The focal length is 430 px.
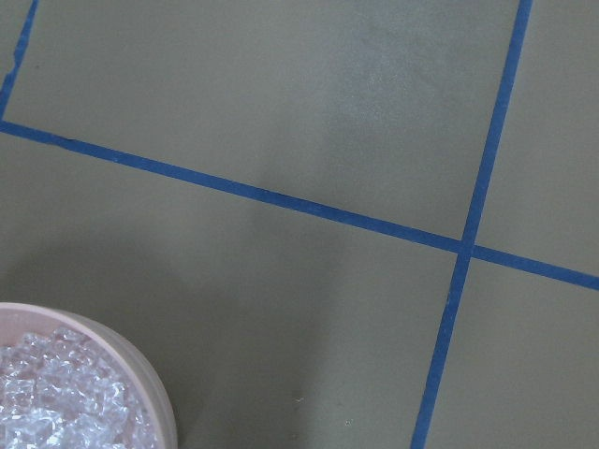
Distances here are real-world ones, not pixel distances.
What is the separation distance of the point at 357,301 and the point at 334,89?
0.566 ft

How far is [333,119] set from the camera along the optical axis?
35.2cm

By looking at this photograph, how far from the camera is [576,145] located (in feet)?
1.116

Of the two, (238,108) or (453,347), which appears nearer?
(453,347)

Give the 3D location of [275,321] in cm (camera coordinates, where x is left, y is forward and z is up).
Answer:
(2.0, 33.7, -7.7)

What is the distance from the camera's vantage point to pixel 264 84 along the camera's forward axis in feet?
1.175

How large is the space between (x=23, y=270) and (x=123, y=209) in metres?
0.095

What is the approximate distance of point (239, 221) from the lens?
0.347 meters

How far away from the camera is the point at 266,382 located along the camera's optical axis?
33.2cm

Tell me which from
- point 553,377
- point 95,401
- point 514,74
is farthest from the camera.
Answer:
point 514,74

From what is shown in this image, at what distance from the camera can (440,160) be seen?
344mm

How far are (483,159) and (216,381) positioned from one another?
10.69 inches

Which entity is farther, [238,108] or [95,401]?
[238,108]

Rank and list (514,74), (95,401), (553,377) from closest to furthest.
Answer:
(95,401) < (553,377) < (514,74)

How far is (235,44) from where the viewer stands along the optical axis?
36.3cm

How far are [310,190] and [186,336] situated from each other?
0.151 meters

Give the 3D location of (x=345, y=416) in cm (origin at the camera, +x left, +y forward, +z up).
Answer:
(-3.4, 32.7, -14.6)

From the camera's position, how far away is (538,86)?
34.7cm

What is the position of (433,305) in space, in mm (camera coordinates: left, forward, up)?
(-102, 332, -63)

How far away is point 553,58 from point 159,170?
0.333 meters

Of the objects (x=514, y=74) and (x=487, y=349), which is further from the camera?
(x=514, y=74)

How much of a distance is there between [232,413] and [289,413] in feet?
0.143

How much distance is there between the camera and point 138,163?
35.6 cm
